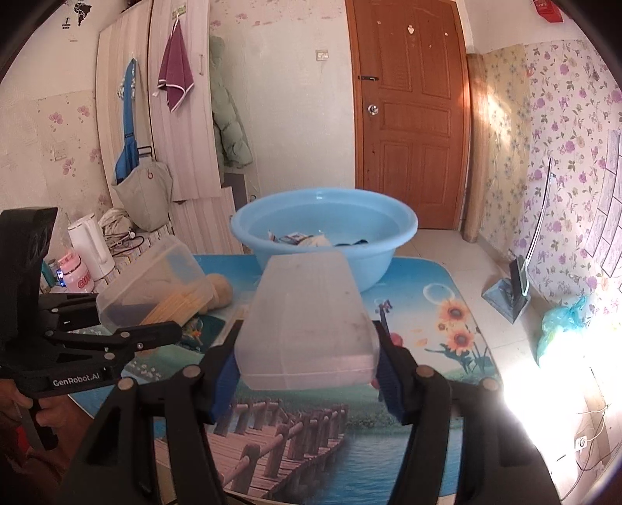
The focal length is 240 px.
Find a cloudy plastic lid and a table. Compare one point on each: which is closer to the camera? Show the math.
Cloudy plastic lid: pixel (306, 326), depth ≈ 10.7 cm
Table: pixel (427, 310), depth ≈ 26.9 cm
Comparison: 10.7 < 26.9
Closer to the camera: cloudy plastic lid
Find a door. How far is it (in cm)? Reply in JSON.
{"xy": [411, 116], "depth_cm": 129.2}
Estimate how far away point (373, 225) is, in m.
0.39
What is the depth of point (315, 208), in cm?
42.9
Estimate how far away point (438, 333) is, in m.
0.23
